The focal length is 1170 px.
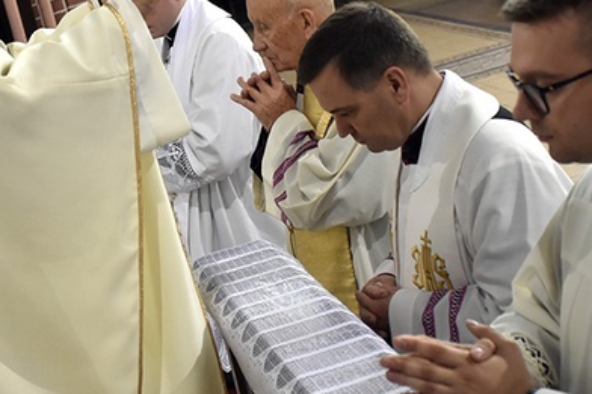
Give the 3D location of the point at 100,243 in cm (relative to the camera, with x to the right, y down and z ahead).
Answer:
(-42, 10, 248)

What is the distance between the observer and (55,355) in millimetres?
2490

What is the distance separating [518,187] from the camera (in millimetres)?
2274

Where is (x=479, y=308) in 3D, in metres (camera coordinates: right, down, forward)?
(0.35, 0.21, 2.31)

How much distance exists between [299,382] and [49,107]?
89 cm

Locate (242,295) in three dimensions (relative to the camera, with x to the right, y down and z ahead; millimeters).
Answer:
(-109, 198, 2383)

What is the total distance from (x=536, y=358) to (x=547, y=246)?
0.60ft

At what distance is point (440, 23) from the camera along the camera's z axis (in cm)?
1070

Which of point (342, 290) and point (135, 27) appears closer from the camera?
point (135, 27)

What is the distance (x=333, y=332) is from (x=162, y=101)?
2.41 feet

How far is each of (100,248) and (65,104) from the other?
12.4 inches

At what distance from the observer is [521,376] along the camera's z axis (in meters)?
1.64

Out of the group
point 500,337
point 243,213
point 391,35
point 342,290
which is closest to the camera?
point 500,337

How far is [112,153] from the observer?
246cm

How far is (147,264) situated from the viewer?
2.66 meters

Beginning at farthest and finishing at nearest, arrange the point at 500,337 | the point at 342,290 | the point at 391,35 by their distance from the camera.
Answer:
the point at 342,290 > the point at 391,35 > the point at 500,337

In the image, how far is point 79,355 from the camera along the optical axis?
2494 millimetres

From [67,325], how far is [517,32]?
122 cm

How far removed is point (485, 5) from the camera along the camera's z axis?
36.3 ft

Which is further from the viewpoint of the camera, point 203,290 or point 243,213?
point 243,213

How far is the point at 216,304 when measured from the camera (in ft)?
7.96

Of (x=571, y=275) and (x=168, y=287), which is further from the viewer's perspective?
(x=168, y=287)

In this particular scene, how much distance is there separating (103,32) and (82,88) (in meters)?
0.14
